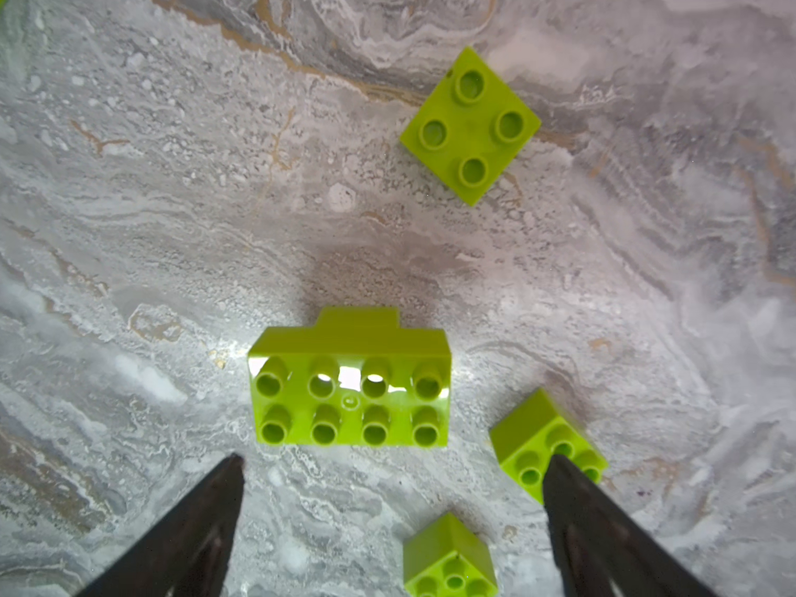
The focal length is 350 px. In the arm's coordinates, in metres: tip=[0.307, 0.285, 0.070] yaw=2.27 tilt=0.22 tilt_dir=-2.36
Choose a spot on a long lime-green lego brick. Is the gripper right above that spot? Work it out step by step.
Long lime-green lego brick: at (351, 379)
Where the gripper would land: (390, 431)
Error right in the image ≈ -0.013 m
Error up in the image ≈ 0.016 m
Image right, in the arm's axes = (cos(yaw), sin(yaw)) = (cos(2.27), sin(2.27)) = (-0.644, 0.765)
Image up, in the arm's axes = (-sin(yaw), cos(yaw)) = (-0.765, -0.644)
Move = error right × image right + error up × image up = -0.013 × (-0.644, 0.765) + 0.016 × (-0.765, -0.644) = (-0.004, -0.020) m
Goal = tip + move = (0.307, 0.285) + (-0.004, -0.020) = (0.303, 0.265) m
Length of the move = √((-0.004)² + (-0.020)²) = 0.02040 m
Lined up (within 0.02 m)? 0.02040 ≥ 0.02, so no
